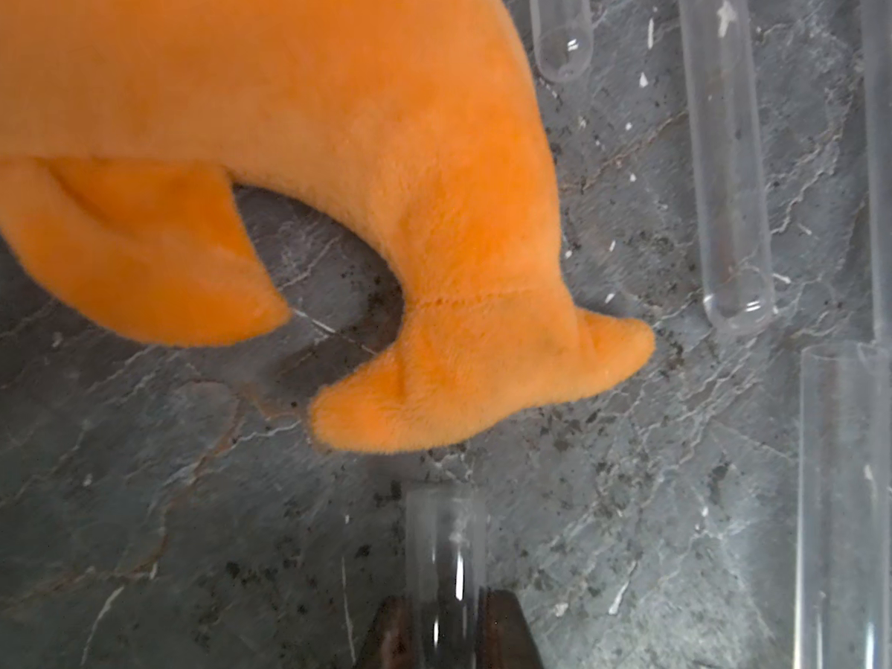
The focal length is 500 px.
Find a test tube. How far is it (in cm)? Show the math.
Location: (844, 510)
Opposite edges: (797, 577), (888, 578)
Apparent span = √((888 - 797)² + (578 - 577)²) = 91 px
Physical span ≈ 2.1 cm
Distance from the camera = focal length · physical span / apparent span = 500 · 2.1 / 91 = 11.5 cm
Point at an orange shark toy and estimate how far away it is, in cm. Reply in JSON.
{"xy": [139, 63], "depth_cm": 6.6}
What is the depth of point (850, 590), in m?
0.109
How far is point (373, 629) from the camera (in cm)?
8.2
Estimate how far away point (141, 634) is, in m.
0.096
